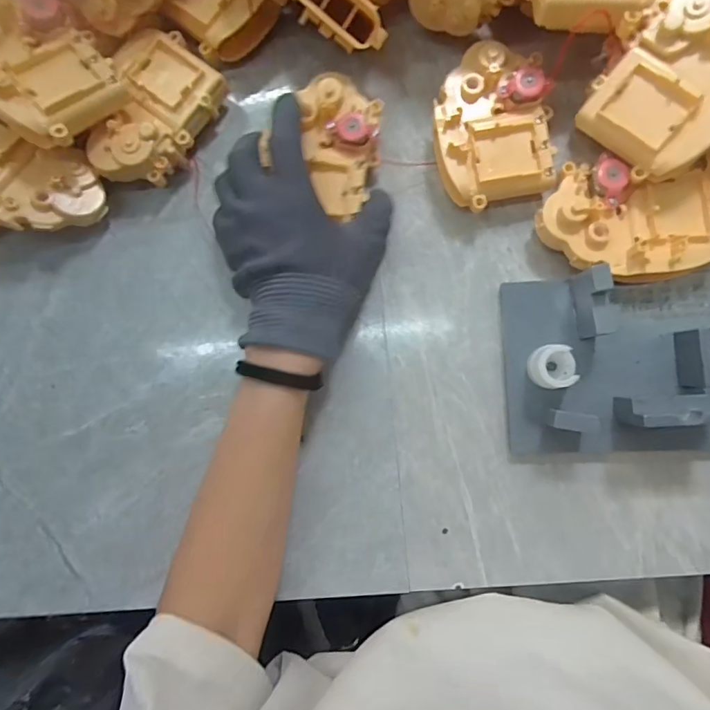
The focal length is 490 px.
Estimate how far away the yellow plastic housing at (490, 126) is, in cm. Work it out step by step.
Edges: (481, 40), (481, 211)
Actual span: about 11.0 cm
Span in pixels = 211 - 40 = 171 px
Depth = focal length * actual span / span in pixels = 490 * 11.0 / 171 = 31.5 cm
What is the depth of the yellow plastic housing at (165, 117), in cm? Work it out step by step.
Edges: (176, 32), (130, 182)
Actual span: about 10.8 cm
Span in pixels = sqrt((176 - 130)^2 + (182 - 32)^2) = 157 px
Depth = focal length * actual span / span in pixels = 490 * 10.8 / 157 = 33.7 cm
